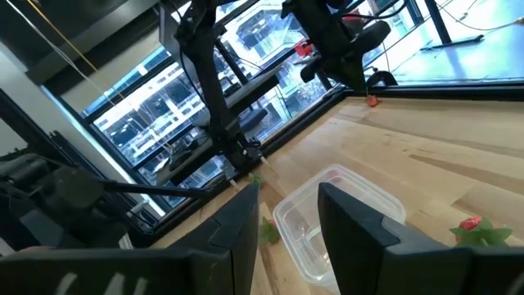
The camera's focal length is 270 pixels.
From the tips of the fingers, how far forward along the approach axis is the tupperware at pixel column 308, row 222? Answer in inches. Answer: 10.1 inches.
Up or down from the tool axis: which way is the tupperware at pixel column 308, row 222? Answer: Down.
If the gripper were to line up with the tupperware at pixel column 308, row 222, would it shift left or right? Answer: Right.
